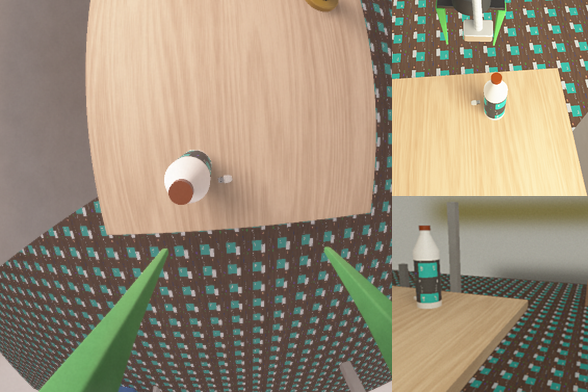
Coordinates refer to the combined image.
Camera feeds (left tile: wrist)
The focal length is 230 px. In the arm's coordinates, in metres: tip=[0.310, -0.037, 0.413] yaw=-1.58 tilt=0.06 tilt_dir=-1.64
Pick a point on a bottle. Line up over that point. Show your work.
Bottle: at (192, 174)
Going straight down, the gripper lands at: (224, 163)
Offset right in the picture ≈ -0.050 m
Offset up in the picture ≈ 0.014 m (measured parallel to the ground, though from here the point appears below the landing spot)
Picture right, in the arm's axes = (cos(yaw), sin(yaw)) = (cos(-1.58), sin(-1.58)) = (-0.009, -1.000)
Picture up, in the arm's axes = (-sin(yaw), cos(yaw)) = (1.000, -0.009)
Move = offset right × picture right + offset up × picture up = -0.050 × (-0.009, -1.000) + 0.014 × (1.000, -0.009) = (0.014, 0.050) m
Target = tip + move = (0.310, -0.037) + (0.014, 0.050) = (0.324, 0.013) m
Distance to move = √(0.014² + 0.050²) = 0.052 m
Lined up to begin with (within 0.02 m)? 0.052 ≥ 0.02, so no
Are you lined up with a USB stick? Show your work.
USB stick: at (225, 179)
Going straight down, the gripper lands at: (224, 163)
Offset right in the picture ≈ 0.001 m
Offset up in the picture ≈ -0.031 m
Picture right, in the arm's axes = (cos(yaw), sin(yaw)) = (cos(-1.58), sin(-1.58)) = (-0.009, -1.000)
Picture up, in the arm's axes = (-sin(yaw), cos(yaw)) = (1.000, -0.009)
Move = offset right × picture right + offset up × picture up = 0.001 × (-0.009, -1.000) + (-0.031) × (1.000, -0.009) = (-0.031, -0.001) m
Target = tip + move = (0.310, -0.037) + (-0.031, -0.001) = (0.279, -0.038) m
Distance to move = √((-0.031)² + (-0.001)²) = 0.031 m
Lined up (within 0.02 m)? 0.031 ≥ 0.02, so no
